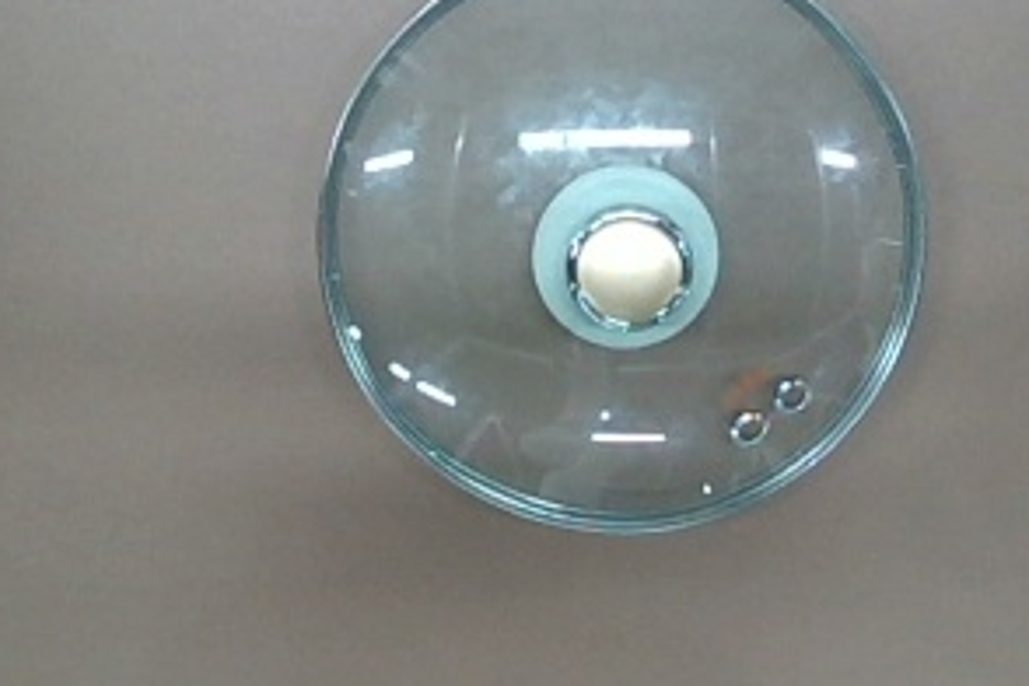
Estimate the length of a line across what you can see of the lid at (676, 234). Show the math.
Real span ≈ 23.6 cm
Edge pixels: (320, 234), (922, 234)
Apparent span = 922 - 320 = 602 px
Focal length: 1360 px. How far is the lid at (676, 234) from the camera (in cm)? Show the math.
Distance = focal length · real span / apparent span = 1360 · 23.6 / 602 = 53.3 cm
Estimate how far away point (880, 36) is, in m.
0.522
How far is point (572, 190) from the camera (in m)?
0.521
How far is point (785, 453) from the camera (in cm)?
54.7
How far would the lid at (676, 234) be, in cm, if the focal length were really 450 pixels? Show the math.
Distance = focal length · real span / apparent span = 450 · 23.6 / 602 = 17.6 cm
